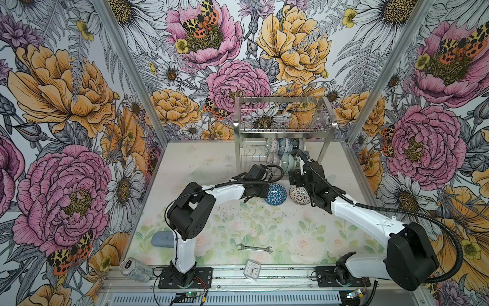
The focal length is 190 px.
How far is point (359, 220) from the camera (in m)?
0.522
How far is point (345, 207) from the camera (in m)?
0.559
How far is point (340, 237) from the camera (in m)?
0.862
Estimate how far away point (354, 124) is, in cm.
118.0
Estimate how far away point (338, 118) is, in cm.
116.0
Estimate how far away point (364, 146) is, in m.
1.143
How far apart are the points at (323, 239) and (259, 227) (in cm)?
28.7
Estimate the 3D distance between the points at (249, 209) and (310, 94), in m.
0.674
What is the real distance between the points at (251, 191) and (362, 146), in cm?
81.8
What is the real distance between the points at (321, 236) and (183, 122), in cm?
95.1
